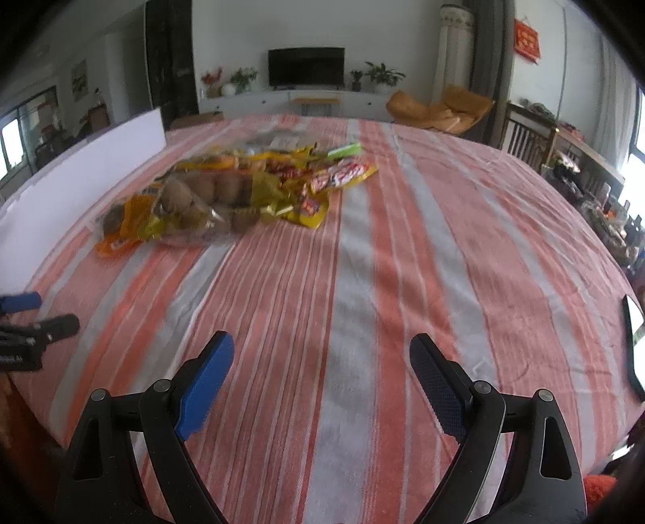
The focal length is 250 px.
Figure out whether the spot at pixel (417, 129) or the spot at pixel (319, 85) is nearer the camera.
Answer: spot at pixel (417, 129)
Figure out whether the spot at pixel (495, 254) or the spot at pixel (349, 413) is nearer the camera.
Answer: spot at pixel (349, 413)
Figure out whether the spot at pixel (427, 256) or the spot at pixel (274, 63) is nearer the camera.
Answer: spot at pixel (427, 256)
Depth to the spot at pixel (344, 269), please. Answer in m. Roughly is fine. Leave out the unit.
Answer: 0.18
